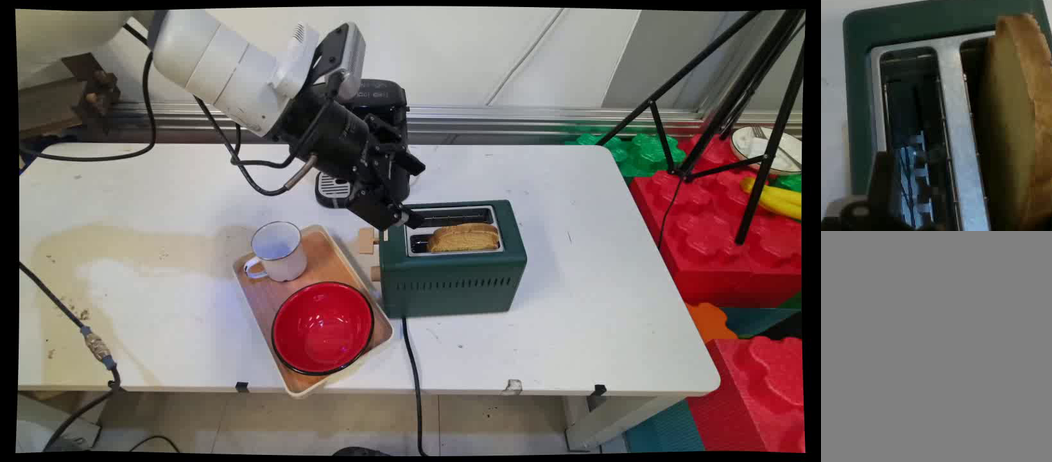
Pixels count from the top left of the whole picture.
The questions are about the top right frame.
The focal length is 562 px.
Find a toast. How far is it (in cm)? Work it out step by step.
Position in the image: (1023, 114)
Edges: (1006, 16), (1033, 230)
Size in the image = sqrt((1033 - 1006)**2 + (230 - 16)**2) = 216 px
Real size ~ 11.0 cm
Depth = focal length * real size / size in the image = 562 * 11.0 / 216 = 28.6 cm
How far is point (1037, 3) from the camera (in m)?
0.34
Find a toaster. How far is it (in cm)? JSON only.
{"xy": [926, 21], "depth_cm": 34.0}
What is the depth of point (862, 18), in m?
0.35
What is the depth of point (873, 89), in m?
0.32
